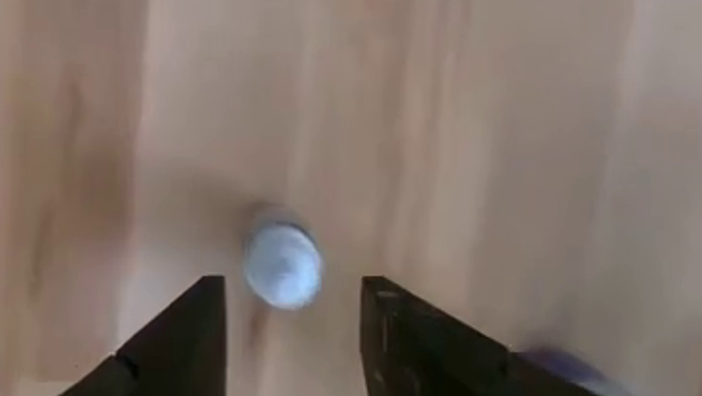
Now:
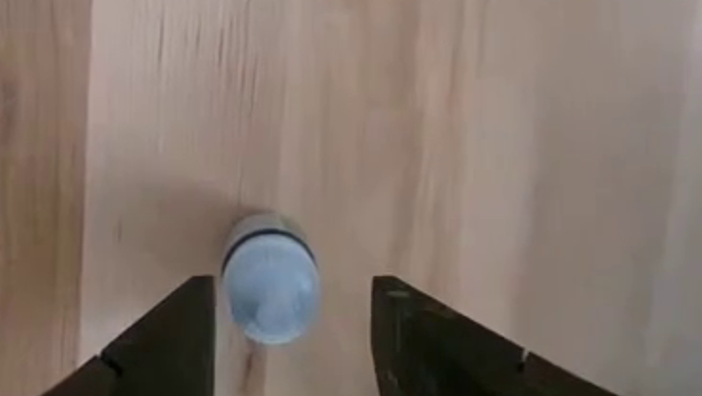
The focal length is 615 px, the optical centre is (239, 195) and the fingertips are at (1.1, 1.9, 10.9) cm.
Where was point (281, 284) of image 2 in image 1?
[289, 264]
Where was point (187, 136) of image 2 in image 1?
[216, 140]
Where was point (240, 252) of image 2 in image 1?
[257, 238]
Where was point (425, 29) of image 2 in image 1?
[411, 67]
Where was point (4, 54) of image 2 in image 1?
[74, 67]
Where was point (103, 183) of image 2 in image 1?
[148, 174]
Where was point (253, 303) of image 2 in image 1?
[266, 278]
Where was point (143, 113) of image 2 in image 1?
[183, 118]
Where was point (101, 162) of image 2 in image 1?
[148, 156]
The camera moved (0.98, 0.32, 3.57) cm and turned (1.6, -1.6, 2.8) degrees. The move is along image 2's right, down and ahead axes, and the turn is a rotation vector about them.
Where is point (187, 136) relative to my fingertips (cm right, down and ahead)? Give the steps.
In image 1: (216, 140)
Lens distortion: small
Corrected for the turn = (216, 140) rotated by (-1.6, 1.6, -2.8) degrees = (231, 158)
Shift in x = 231 − 187 = 44 px
Pixels from centre = 231 − 239 = -8 px
Depth = (focal length × move right − pixels from centre × move ahead) ÷ shift = (615 × 0.98 − (-8) × 3.57) ÷ 44 = (602.7 − (-28.56)) ÷ 44 = 631.26 ÷ 44 = 14.3 cm
Right of the camera = (x − centre x) × depth ÷ focal length = (187 − 239) × 14.3 ÷ 615 = -1.2 cm
Down from the camera = (y − centre y) × depth ÷ focal length = (136 − 195) × 14.3 ÷ 615 = -1.4 cm
Offset = (right, down, depth) − fingertips = (-1.2, -1.4, 14.3) − (1.1, 1.9, 10.9) = (-2.3, -3.3, 3.4) cm
Between the fingers? no
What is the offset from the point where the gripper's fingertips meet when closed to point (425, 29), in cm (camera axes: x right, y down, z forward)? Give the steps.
In image 1: (411, 67)
Lens distortion: small
Corrected for the turn = (411, 67) rotated by (-1.6, 1.6, -2.8) degrees = (423, 75)
Shift in y = 75 − 29 = 46 px
Pixels from centre = 75 − 195 = -120 px
Depth = (focal length × move down − pixels from centre × move ahead) ÷ shift = (615 × 0.32 − (-120) × 3.57) ÷ 46 = (196.8 − (-428.4)) ÷ 46 = 625.2 ÷ 46 = 13.6 cm
Right of the camera = (x − centre x) × depth ÷ focal length = (425 − 239) × 13.6 ÷ 615 = 4.1 cm
Down from the camera = (y − centre y) × depth ÷ focal length = (29 − 195) × 13.6 ÷ 615 = -3.7 cm
Offset = (right, down, depth) − fingertips = (4.1, -3.7, 13.6) − (1.1, 1.9, 10.9) = (3.0, -5.6, 2.7) cm
Between the fingers? no
